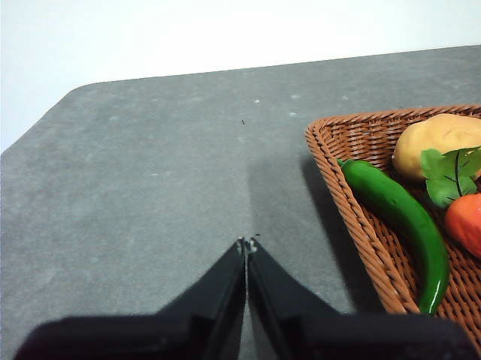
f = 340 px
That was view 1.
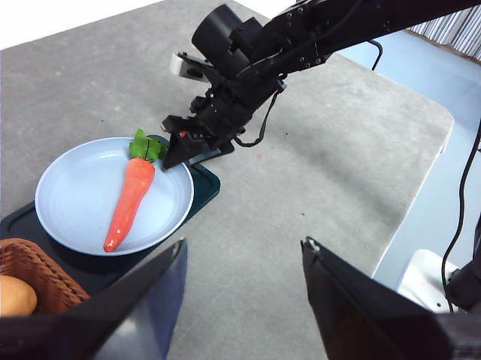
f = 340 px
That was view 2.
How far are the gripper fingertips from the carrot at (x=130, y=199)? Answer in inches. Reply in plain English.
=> Something like 14.9 inches.
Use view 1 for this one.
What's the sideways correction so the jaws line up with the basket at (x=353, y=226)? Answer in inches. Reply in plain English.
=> Probably 2.8 inches right.
